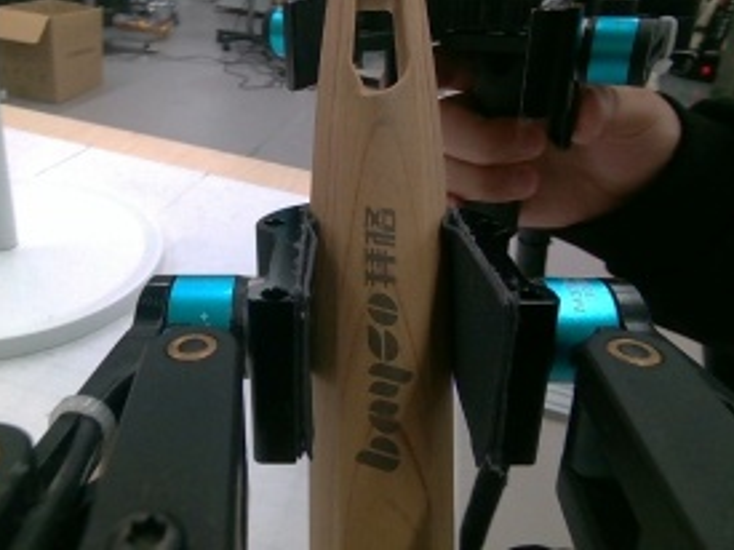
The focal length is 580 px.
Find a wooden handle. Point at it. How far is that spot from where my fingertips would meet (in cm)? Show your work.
Where the fingertips would meet: pixel (370, 267), depth ≈ 11.4 cm
Wooden handle: pixel (380, 481), depth ≈ 7.8 cm
Ahead = object depth − fingertip depth = 7.8 − 11.4 = -3.6 cm
Right of the fingertips ≈ -0.2 cm
Down from the fingertips ≈ 2.7 cm
Straight-line distance = √(ahead² + right² + down²) = √((-3.6)² + (-0.2)² + 2.7²) = 4.5 cm
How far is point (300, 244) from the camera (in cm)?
8.3
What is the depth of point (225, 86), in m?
3.047
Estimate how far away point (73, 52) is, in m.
2.512
